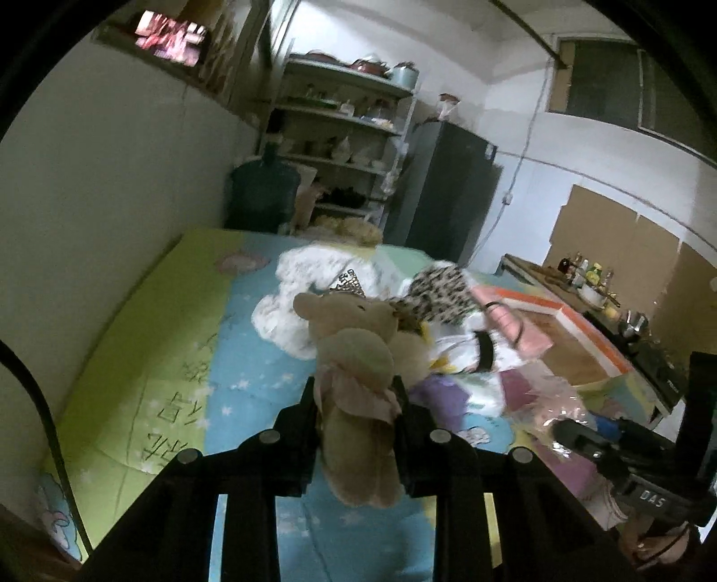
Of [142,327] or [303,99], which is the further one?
[303,99]

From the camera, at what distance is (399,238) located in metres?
2.193

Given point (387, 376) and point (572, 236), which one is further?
point (572, 236)

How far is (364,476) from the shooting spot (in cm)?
8.2

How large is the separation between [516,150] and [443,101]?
2.455 ft

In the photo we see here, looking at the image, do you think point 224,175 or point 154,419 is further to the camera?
point 224,175

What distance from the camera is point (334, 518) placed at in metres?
0.112

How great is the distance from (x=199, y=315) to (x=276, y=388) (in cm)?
11.7

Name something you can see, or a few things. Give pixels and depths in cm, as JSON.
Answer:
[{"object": "bed", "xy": [251, 367], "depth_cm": 20.0}, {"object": "brown teddy bear", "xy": [358, 358], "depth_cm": 9.5}]

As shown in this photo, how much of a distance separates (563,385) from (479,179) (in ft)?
7.306

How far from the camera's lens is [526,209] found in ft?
5.904

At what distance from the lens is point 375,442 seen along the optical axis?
83mm

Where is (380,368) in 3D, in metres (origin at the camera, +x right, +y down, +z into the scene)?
(0.008, 0.028, 0.096)

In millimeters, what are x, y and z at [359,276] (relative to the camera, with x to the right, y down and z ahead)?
(1, -12, 222)

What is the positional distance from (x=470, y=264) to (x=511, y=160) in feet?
3.428

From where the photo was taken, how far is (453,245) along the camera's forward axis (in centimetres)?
228.3

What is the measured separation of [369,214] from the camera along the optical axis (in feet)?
7.055

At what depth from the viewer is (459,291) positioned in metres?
0.265
